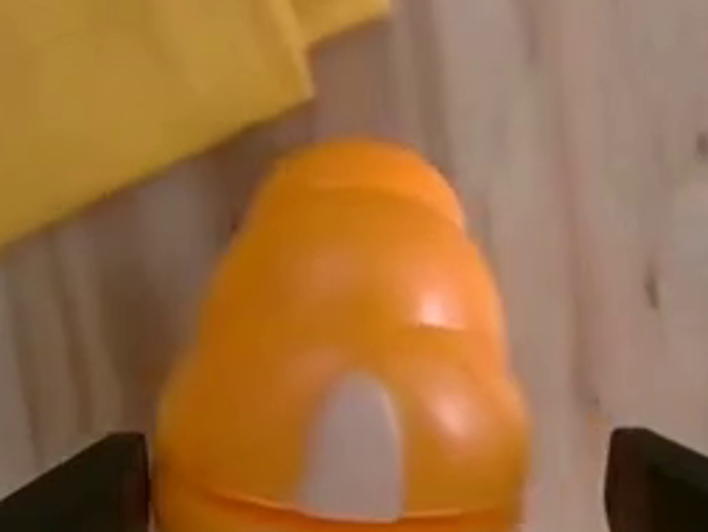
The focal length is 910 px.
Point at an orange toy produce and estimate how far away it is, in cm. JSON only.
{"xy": [345, 418], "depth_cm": 9.0}
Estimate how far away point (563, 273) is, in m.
0.119
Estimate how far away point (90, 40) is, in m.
0.104
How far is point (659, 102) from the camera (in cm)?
11.6
